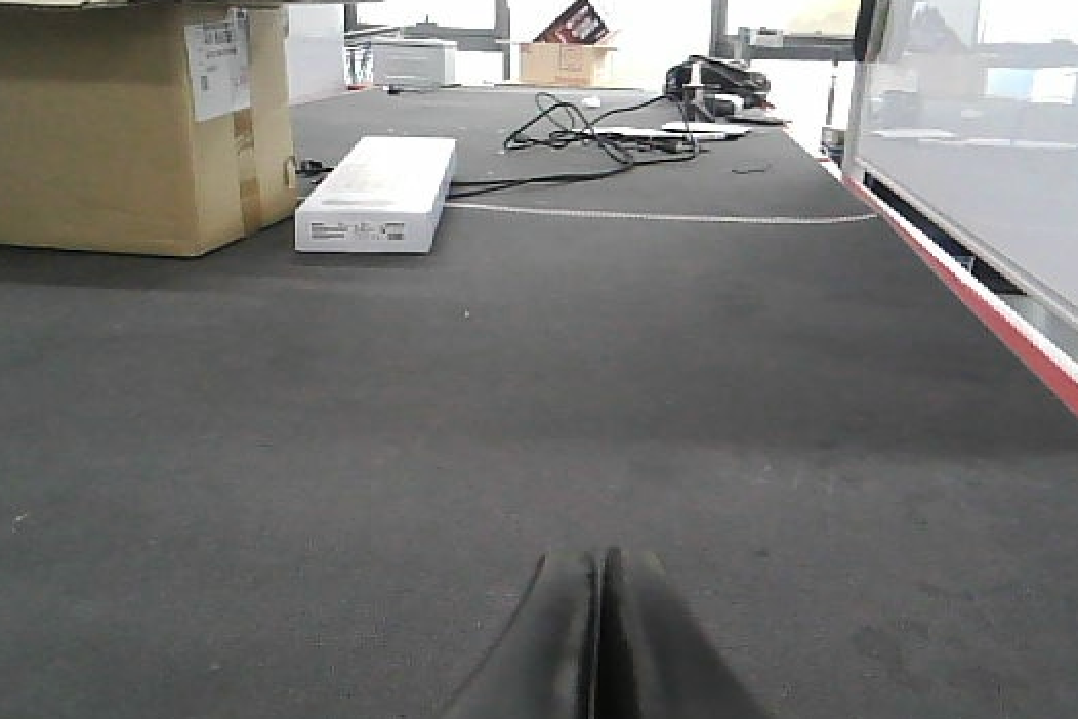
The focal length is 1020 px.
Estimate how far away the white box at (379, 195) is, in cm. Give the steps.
Real span ≈ 14.7 cm
Edge pixels: (310, 195), (445, 195)
Apparent span = 445 − 310 = 135 px
Depth = focal length × real span ÷ apparent span = 1020 × 14.7 ÷ 135 = 111.1 cm
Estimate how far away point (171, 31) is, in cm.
94.1
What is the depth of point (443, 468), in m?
0.588
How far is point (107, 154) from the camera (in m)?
0.985
